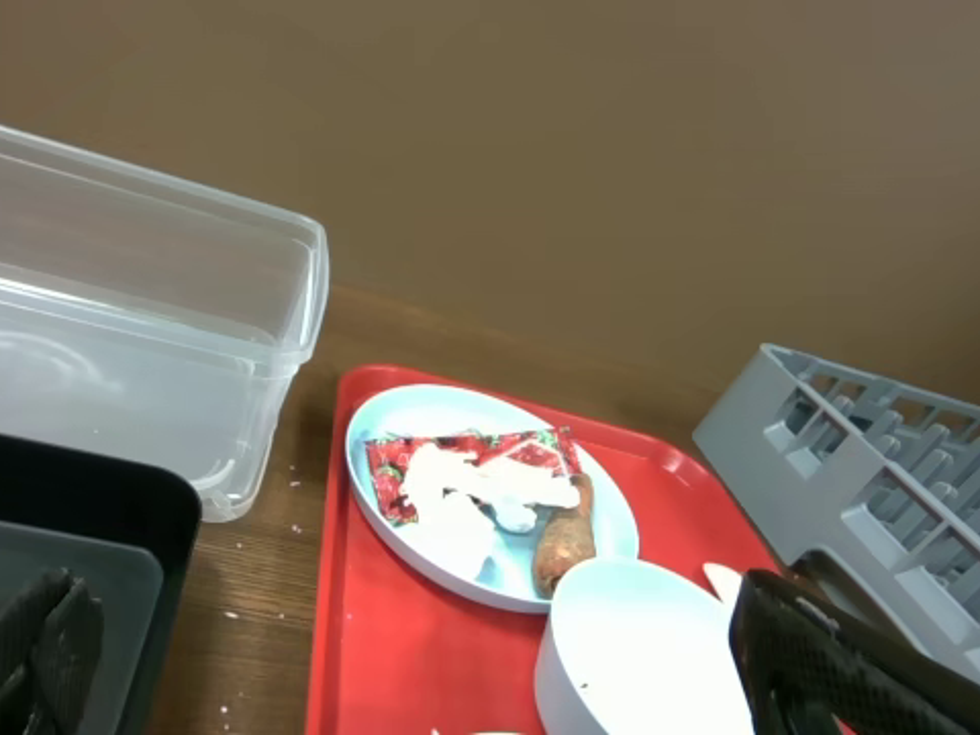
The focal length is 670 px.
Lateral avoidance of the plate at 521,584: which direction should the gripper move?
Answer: left
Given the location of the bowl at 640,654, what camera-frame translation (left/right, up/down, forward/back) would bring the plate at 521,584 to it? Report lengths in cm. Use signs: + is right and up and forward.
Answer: (5.3, -2.5, -2.8)
